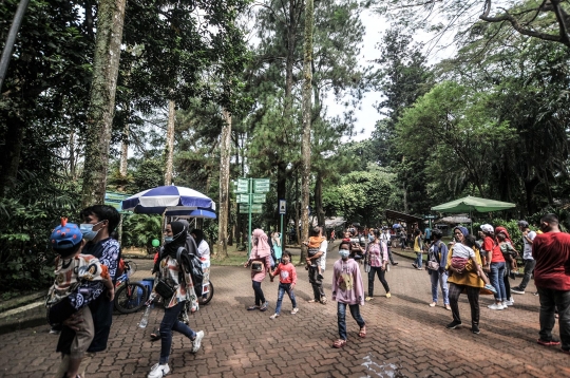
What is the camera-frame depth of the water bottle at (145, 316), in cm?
362.7
